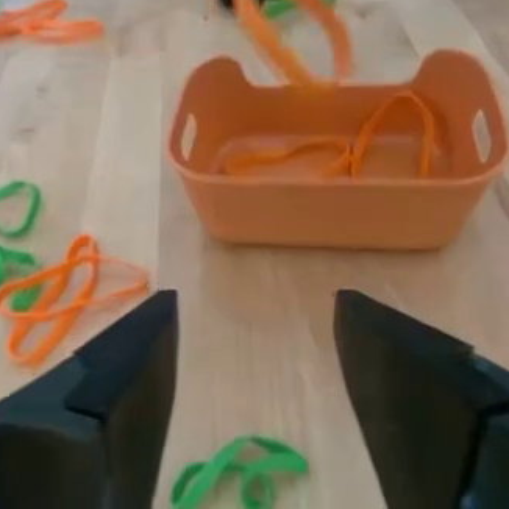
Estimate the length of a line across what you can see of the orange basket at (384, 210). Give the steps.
Physical span ≈ 15.1 cm
Edges: (171, 159), (508, 147)
Apparent span = sqrt((508 - 171)^2 + (159 - 147)^2) = 337 px
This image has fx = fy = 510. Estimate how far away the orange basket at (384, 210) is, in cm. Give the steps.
Distance = focal length * physical span / apparent span = 510 * 15.1 / 337 = 22.9 cm
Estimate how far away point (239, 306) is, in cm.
25.1
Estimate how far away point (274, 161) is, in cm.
30.5
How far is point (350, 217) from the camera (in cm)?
23.3
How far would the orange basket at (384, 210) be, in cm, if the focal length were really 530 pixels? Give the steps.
Distance = focal length * physical span / apparent span = 530 * 15.1 / 337 = 23.7 cm
